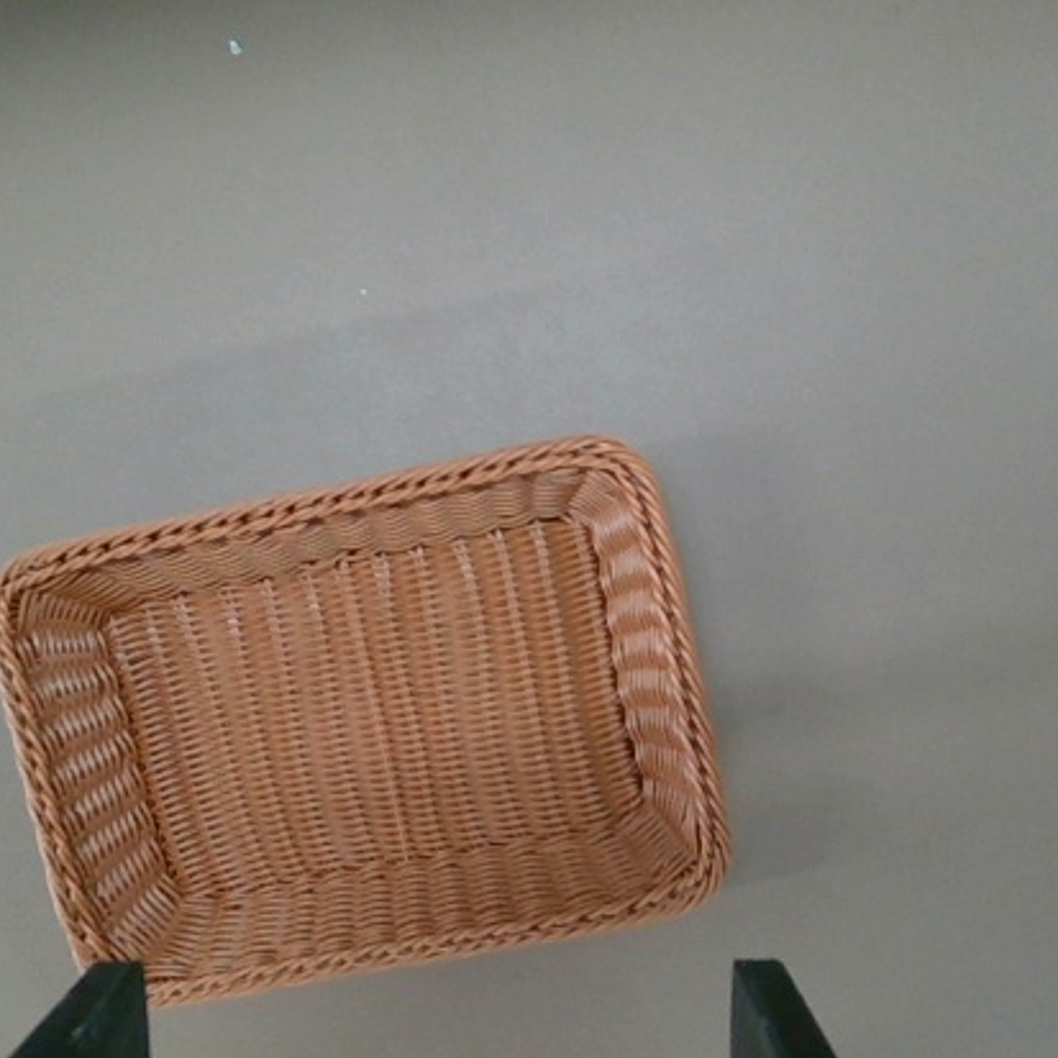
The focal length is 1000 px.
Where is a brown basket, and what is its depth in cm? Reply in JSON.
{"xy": [380, 723], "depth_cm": 54.7}
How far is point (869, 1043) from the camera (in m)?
0.560
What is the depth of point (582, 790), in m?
0.546
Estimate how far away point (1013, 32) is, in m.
0.512
